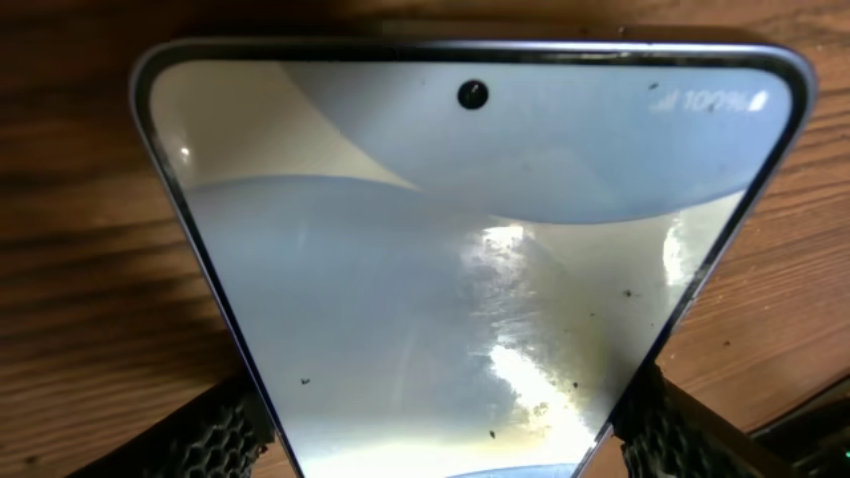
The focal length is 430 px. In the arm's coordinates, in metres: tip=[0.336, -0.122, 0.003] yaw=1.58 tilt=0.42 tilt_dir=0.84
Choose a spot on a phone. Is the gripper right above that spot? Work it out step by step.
Phone: pixel (465, 201)
Going straight down, the gripper lands at: (422, 393)
Error right in the image ≈ 0.005 m
Error up in the image ≈ 0.053 m
Image right, in the arm's axes = (cos(yaw), sin(yaw)) = (cos(1.58), sin(1.58)) = (-0.009, 1.000)
Image up, in the arm's axes = (-sin(yaw), cos(yaw)) = (-1.000, -0.009)
Move = error right * image right + error up * image up = 0.005 * (-0.009, 1.000) + 0.053 * (-1.000, -0.009) = (-0.053, 0.005) m
Goal = tip + move = (0.336, -0.122) + (-0.053, 0.005) = (0.283, -0.117) m
Length of the move = sqrt((-0.053)^2 + 0.005^2) = 0.053 m
Lined up (within 0.02 m)? 0.053 >= 0.02, so no
